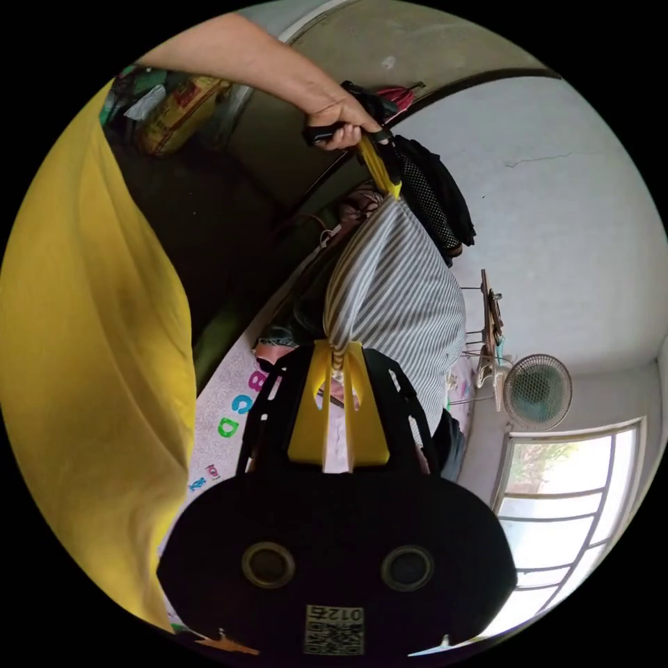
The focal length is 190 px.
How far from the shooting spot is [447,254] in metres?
0.705

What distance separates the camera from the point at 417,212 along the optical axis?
0.646m

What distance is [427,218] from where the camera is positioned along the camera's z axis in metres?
0.641
